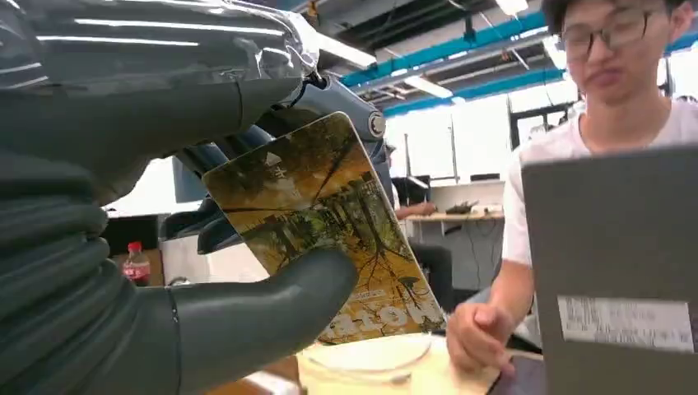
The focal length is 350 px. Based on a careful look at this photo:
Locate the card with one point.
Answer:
(317, 234)

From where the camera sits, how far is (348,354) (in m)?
0.477

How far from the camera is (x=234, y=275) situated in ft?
1.935

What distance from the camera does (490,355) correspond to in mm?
376
